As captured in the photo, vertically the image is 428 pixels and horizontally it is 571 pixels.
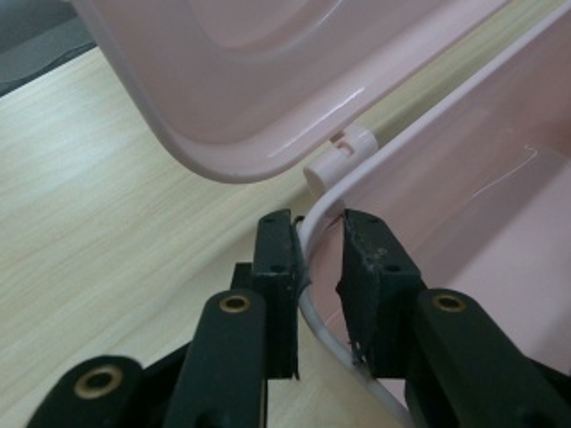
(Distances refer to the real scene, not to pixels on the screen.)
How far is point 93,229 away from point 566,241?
282 millimetres

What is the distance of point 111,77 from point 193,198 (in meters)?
0.147

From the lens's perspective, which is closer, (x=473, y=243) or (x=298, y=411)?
(x=298, y=411)

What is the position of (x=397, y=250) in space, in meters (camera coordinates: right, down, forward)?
(0.023, 0.008, 0.080)

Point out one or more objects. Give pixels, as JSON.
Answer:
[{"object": "white hinge", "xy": [339, 159]}]

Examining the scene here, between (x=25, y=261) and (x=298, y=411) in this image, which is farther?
(x=25, y=261)

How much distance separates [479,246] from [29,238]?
10.80 inches

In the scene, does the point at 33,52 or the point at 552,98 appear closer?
the point at 552,98

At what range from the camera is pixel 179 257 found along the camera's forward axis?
232mm

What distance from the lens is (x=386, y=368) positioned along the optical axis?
0.251 feet

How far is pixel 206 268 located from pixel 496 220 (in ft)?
0.565

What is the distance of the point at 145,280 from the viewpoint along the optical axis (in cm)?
22.6

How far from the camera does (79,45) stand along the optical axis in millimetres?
1332

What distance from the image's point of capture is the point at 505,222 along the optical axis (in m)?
0.223

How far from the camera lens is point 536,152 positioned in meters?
0.241

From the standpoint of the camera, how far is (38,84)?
1.048 ft

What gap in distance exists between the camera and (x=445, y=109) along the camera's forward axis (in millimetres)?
105

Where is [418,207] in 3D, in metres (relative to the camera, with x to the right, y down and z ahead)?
(0.066, -0.003, 0.191)
